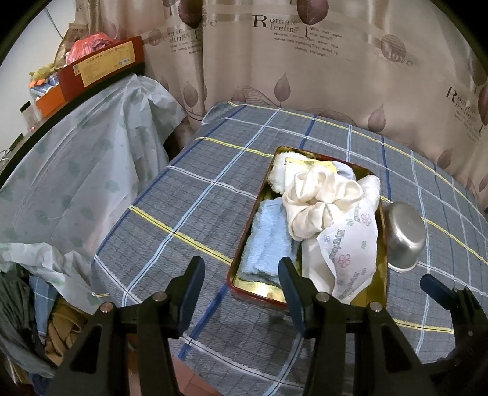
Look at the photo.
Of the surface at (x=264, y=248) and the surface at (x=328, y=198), the surface at (x=264, y=248) is lower.
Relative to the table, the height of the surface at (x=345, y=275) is 5.1 centimetres.
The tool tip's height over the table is 9.1 centimetres.
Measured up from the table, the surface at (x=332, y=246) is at 6.9 centimetres.
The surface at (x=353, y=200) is 8.4 centimetres above the table.
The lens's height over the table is 21.6 centimetres.
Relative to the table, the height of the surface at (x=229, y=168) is 0.0 centimetres.
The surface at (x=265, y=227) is 3.1 centimetres above the table.
